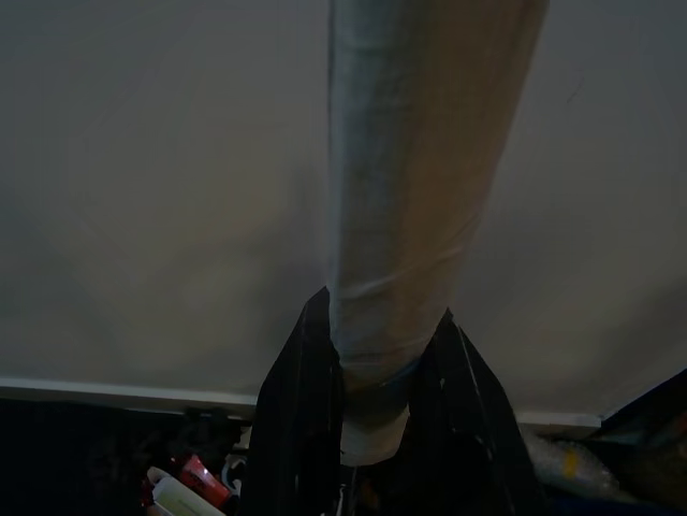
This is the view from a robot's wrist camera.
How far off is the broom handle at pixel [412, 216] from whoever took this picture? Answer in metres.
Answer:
0.058m
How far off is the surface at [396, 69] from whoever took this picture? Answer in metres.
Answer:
0.055m
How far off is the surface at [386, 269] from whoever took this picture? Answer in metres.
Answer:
0.062m
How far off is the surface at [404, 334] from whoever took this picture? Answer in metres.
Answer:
0.070m
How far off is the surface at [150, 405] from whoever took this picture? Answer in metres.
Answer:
0.592m
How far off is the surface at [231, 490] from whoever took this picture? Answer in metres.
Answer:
0.563m
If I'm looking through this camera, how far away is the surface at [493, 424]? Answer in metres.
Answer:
0.065m
